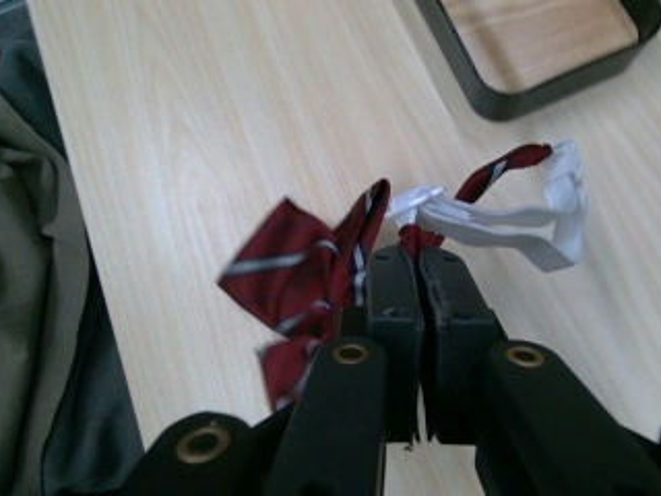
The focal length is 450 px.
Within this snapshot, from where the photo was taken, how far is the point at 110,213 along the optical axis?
27.2cm

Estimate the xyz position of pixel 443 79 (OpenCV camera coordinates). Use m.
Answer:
(0.064, -0.096, 0.251)

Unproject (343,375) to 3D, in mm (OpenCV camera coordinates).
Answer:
(2, 18, 65)

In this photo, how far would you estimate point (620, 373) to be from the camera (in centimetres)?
20.3

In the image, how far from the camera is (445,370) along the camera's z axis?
7.3 cm

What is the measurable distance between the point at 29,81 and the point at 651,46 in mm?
430

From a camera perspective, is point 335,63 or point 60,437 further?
point 60,437

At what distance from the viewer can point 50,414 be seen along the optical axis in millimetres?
329

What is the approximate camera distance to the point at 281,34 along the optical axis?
277mm

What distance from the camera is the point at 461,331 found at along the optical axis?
7.2 cm

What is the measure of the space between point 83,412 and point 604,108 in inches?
15.82

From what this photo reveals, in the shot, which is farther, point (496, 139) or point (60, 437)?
point (60, 437)

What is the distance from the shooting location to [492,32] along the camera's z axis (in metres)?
0.242

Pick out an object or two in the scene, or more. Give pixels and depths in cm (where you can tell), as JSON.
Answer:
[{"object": "striped bow", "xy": [294, 271]}, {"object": "grey cloth", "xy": [1, 288], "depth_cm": 31.6}]

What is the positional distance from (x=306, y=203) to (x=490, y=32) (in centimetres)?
14.0

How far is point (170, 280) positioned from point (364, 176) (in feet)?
0.399

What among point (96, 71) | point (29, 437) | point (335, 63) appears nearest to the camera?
point (335, 63)

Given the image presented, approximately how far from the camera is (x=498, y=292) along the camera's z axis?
221 mm
